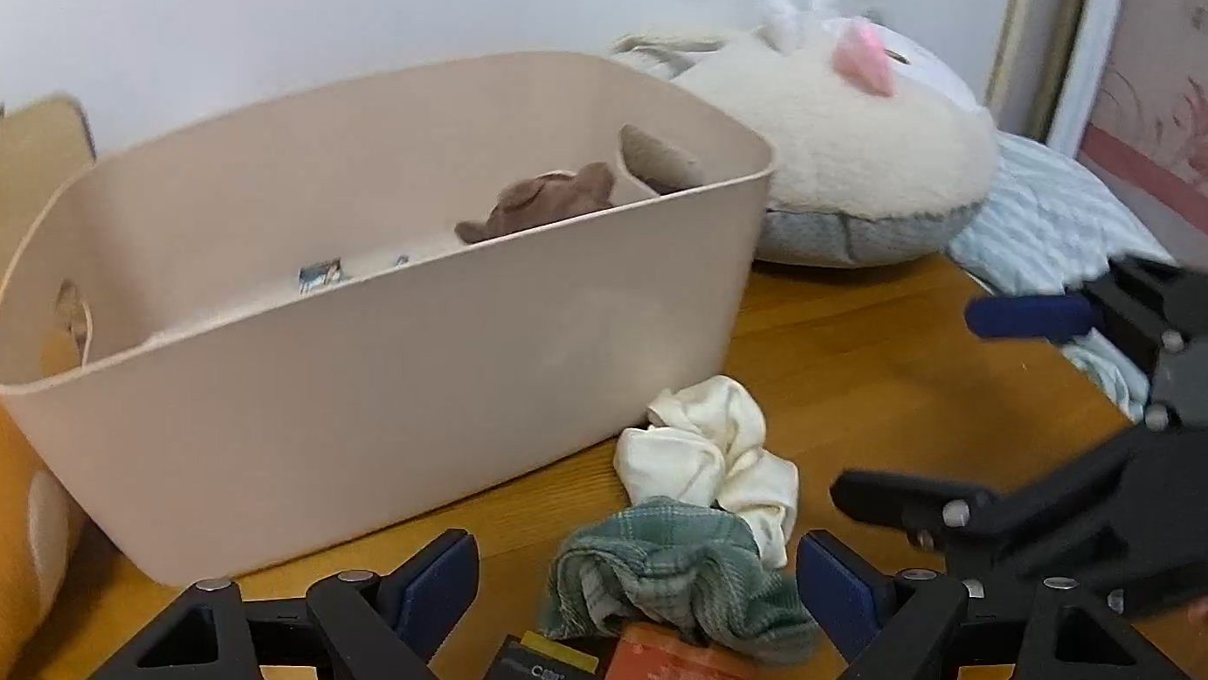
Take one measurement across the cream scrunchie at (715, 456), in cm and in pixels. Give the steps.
Real size ≈ 6.2 cm
Edge pixels: (647, 425), (799, 494)
Apparent size = sqrt((799 - 647)^2 + (494 - 425)^2) = 167 px
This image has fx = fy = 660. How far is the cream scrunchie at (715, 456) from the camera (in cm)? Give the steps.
Depth = focal length * real size / apparent size = 660 * 6.2 / 167 = 24.5 cm
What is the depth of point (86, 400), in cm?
12.2
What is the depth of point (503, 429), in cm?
22.2
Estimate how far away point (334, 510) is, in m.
0.20
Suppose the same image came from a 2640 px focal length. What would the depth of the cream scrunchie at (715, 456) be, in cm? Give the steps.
Depth = focal length * real size / apparent size = 2640 * 6.2 / 167 = 98.0 cm
